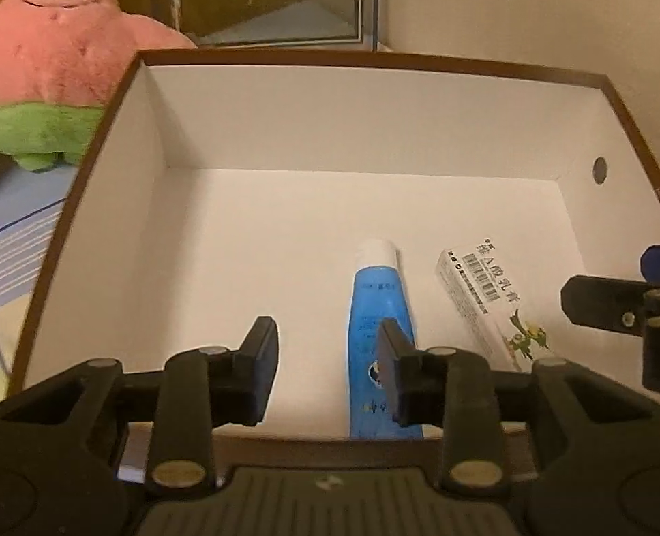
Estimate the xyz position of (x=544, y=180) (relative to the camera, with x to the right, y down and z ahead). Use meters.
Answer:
(0.187, -0.072, 0.409)

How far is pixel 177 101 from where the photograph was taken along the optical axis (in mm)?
342

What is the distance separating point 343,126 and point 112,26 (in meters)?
0.20

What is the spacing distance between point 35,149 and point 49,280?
0.670 ft

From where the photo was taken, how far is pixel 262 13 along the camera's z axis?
0.44m

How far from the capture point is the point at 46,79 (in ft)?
1.01

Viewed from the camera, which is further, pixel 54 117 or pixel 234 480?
pixel 54 117

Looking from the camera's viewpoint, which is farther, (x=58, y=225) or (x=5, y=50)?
(x=5, y=50)

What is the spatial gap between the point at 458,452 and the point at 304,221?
31.8cm

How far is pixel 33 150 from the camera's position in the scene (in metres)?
0.36

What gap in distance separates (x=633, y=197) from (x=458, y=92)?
0.14m

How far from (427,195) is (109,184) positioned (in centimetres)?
24.0

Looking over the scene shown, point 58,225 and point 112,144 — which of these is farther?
point 112,144

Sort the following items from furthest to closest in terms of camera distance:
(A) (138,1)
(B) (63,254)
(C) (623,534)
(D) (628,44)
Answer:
(A) (138,1), (D) (628,44), (B) (63,254), (C) (623,534)

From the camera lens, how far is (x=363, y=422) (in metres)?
0.29

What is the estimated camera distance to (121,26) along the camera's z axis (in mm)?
345

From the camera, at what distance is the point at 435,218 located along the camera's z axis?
1.263ft

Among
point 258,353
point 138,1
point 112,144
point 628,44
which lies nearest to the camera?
point 258,353

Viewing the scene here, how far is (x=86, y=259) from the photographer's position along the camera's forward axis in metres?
0.25

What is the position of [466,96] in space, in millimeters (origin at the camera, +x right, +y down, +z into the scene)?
(97, -119, 334)

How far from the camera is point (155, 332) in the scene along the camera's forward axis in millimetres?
316

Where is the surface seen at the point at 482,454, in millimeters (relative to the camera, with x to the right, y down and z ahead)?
(22, 27, 68)

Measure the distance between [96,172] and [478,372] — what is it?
0.24 metres
